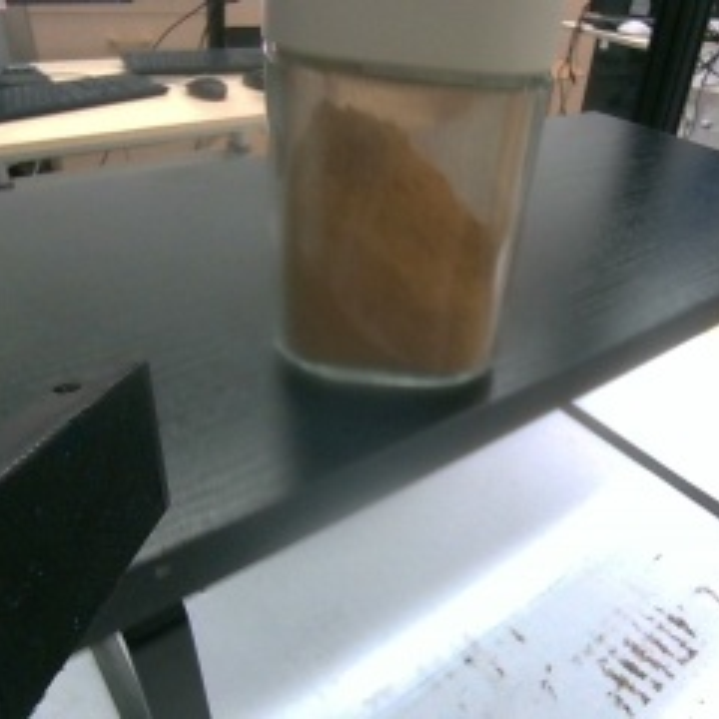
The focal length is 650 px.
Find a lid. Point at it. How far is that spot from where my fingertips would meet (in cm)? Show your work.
Where the fingertips would meet: at (469, 403), depth ≈ 11.4 cm
Lid: at (477, 37), depth ≈ 11.5 cm
Ahead = object depth - fingertip depth = 11.5 - 11.4 = 0.1 cm
Right of the fingertips ≈ 0.2 cm
Down from the fingertips ≈ -6.5 cm
Distance = sqrt(ahead^2 + right^2 + down^2) = sqrt(0.1^2 + 0.2^2 + (-6.5)^2) = 6.5 cm
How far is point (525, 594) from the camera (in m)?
0.37
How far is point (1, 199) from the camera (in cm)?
23.7
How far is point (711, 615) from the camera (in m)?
0.37
